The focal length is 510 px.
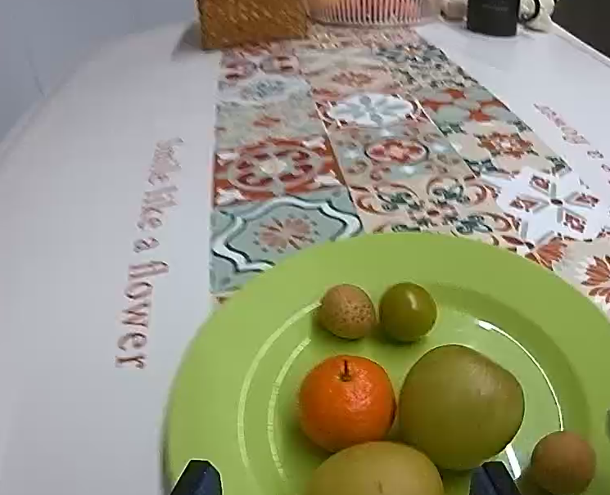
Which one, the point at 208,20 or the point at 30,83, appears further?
the point at 30,83

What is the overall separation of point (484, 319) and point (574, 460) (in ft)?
0.327

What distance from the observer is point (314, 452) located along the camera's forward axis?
20.2 centimetres

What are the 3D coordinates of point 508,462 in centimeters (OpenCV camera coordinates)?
(8.7, 9.0, 18.7)

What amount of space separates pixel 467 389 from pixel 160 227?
25.8 cm

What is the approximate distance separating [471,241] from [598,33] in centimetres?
70.3

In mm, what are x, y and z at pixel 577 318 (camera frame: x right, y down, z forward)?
(140, 32, 231)

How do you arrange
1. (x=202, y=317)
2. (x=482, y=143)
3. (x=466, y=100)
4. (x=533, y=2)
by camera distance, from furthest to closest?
(x=533, y=2) → (x=466, y=100) → (x=482, y=143) → (x=202, y=317)

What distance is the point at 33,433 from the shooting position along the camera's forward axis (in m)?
0.228

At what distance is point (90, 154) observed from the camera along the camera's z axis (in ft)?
1.582

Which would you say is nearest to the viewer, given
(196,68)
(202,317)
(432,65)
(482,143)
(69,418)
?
(69,418)

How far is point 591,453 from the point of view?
16.3 centimetres

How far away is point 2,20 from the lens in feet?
4.479

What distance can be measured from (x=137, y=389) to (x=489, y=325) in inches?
7.36

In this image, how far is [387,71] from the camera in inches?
22.74

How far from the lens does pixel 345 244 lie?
28.5 centimetres

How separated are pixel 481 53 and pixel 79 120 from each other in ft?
1.745

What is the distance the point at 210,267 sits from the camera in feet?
1.036

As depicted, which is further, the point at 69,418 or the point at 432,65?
the point at 432,65

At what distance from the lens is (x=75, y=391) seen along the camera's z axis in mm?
248

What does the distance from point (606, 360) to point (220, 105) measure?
1.473 ft

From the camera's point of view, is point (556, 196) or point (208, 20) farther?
point (208, 20)

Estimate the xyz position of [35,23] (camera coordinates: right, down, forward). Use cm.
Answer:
(-98.5, -86.7, 153.6)
